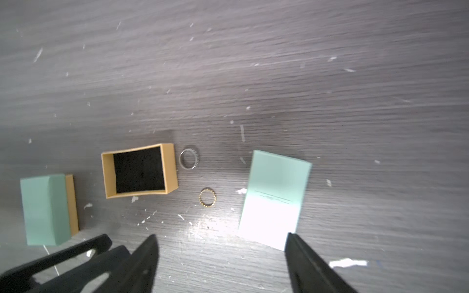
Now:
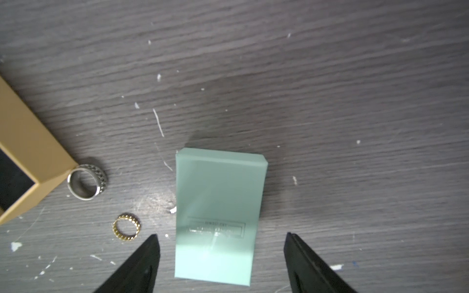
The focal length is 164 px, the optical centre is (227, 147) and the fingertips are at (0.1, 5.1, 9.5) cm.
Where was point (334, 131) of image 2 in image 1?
[359, 152]
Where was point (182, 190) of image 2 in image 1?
[253, 173]
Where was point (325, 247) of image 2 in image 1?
[352, 242]
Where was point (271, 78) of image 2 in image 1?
[316, 114]
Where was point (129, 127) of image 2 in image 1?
[224, 133]
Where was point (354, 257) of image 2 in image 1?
[377, 256]
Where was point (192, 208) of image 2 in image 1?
[258, 186]
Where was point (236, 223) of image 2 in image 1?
[285, 200]
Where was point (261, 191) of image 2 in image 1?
[306, 181]
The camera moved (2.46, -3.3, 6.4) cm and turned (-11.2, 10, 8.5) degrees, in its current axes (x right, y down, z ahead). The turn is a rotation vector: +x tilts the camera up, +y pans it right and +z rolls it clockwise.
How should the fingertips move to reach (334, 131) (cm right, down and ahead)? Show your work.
Same point in image 1: (359, 152)
Lens distortion: small, but non-square pixels can throw off triangulation
Depth by eye ≈ 9.7 cm
Right of the camera = (x - centre x) × depth / focal length = (334 - 227) × 9.7 / 164 = 6.3 cm
Down from the camera = (y - centre y) × depth / focal length = (131 - 147) × 9.7 / 164 = -0.9 cm
Offset = (right, down, depth) - fingertips = (6.3, -0.9, 9.7) - (0.1, 5.1, 9.5) = (6.2, -6.0, 0.2) cm
Would the fingertips close on that exact spot? no
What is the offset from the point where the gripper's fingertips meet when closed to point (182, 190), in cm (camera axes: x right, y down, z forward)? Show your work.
Same point in image 1: (253, 173)
Lens distortion: small
Corrected for the turn = (253, 173) rotated by (11.2, -10, -8.5) degrees = (225, 139)
Parallax in y = 139 - 190 = -51 px
Pixels from centre = 139 - 147 = -8 px
Depth = (focal length × move down - pixels from centre × move ahead) / parallax = (164 × (-3.3) - (-8) × 6.4) / (-51) = (-541.2 - (-51.2)) / (-51) = -490 / (-51) = 9.6 cm
Right of the camera ≈ -2.6 cm
Down from the camera ≈ 2.3 cm
Offset = (right, down, depth) - fingertips = (-2.6, 2.3, 9.6) - (0.1, 5.1, 9.5) = (-2.7, -2.8, 0.1) cm
Would the fingertips close on that exact spot? no
